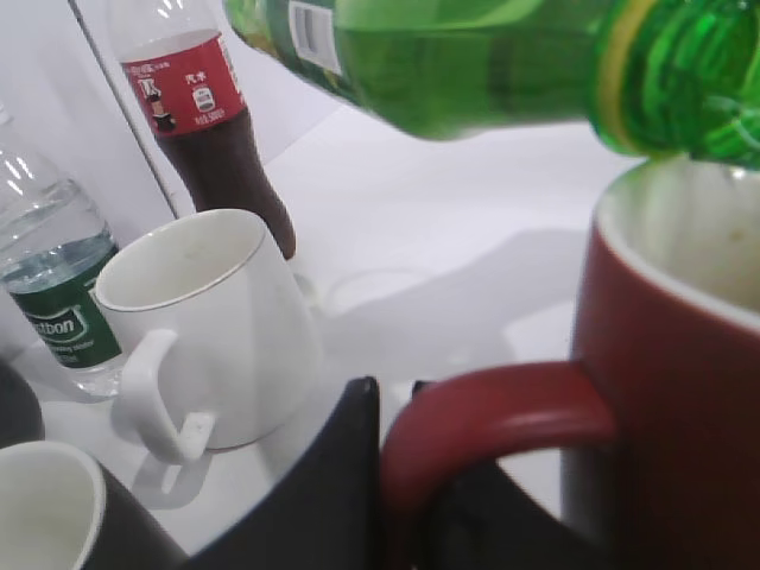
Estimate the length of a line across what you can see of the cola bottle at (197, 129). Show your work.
Actual span ~ 5.8 cm
Edges: (158, 144), (249, 110)
Span in the image = sqrt((249 - 158)**2 + (144 - 110)**2) = 97 px
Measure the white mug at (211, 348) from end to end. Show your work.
Actual span ~ 11.9 cm
Edges: (163, 227), (249, 442)
Span in the image = sqrt((249 - 163)**2 + (442 - 227)**2) = 232 px
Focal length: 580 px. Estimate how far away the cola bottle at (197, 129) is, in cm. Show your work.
Depth = focal length * actual span / span in the image = 580 * 5.8 / 97 = 34.7 cm
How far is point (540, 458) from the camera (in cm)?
24.2
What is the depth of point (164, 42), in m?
0.332
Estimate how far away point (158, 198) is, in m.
0.494
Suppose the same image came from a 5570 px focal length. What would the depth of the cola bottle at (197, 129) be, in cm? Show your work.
Depth = focal length * actual span / span in the image = 5570 * 5.8 / 97 = 333.1 cm
